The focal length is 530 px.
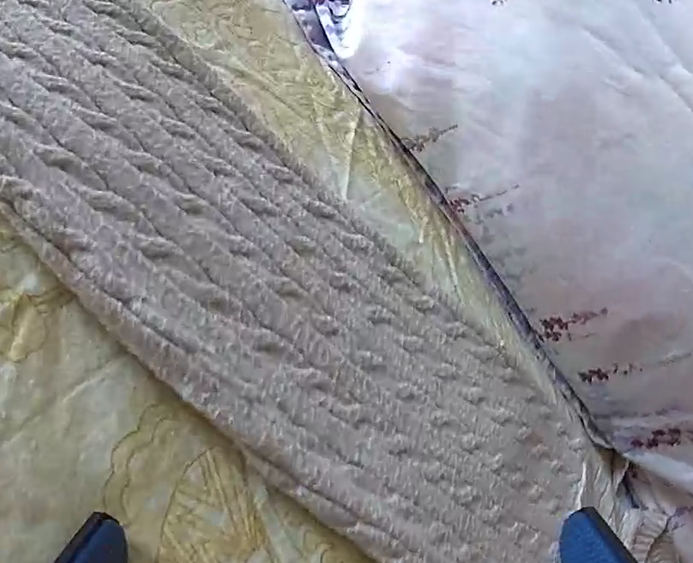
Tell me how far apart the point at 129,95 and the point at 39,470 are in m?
0.12

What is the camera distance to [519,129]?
0.774 feet

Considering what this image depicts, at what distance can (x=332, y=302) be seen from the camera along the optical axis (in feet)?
0.63

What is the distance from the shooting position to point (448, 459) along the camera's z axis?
7.66 inches

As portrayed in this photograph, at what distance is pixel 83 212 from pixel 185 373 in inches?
2.09

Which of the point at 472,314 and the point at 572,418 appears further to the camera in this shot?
the point at 572,418

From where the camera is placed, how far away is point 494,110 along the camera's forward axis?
239 millimetres

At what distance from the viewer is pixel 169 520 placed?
0.12 metres

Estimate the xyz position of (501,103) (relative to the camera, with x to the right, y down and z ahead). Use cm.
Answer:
(7.3, -8.8, 23.6)

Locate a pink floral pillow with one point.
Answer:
(649, 155)

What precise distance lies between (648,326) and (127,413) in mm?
245

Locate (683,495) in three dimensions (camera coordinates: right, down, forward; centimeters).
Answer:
(24.3, 14.1, 29.5)

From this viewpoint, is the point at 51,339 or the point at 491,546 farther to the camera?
the point at 491,546

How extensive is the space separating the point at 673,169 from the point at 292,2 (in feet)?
0.72

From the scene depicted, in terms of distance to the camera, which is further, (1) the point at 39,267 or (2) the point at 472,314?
(2) the point at 472,314

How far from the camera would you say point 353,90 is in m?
0.28

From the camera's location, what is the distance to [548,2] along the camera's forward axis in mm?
213

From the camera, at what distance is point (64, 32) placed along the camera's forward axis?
6.00 inches
